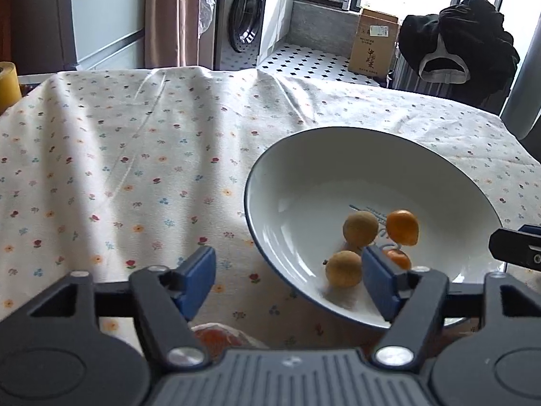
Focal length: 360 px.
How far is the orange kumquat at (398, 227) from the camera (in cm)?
26.5
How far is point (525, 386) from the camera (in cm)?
4.3
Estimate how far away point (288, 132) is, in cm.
38.7
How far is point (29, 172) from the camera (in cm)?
27.4
